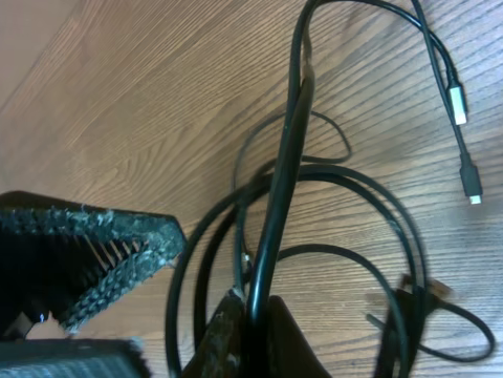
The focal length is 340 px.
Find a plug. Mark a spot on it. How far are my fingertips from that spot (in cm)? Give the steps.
Where the fingertips would meet: at (262, 312), depth ≈ 9.5 cm
Plug: at (469, 174), depth ≈ 27.0 cm
Forward = object depth - fingertip depth = 27.0 - 9.5 = 17.5 cm
Right of the fingertips ≈ 16.5 cm
Down from the fingertips ≈ -4.5 cm
Distance = √(forward² + right² + down²) = √(17.5² + 16.5² + (-4.5)²) = 24.5 cm
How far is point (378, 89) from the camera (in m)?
0.30
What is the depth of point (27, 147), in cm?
73.8
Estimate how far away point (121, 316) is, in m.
0.65
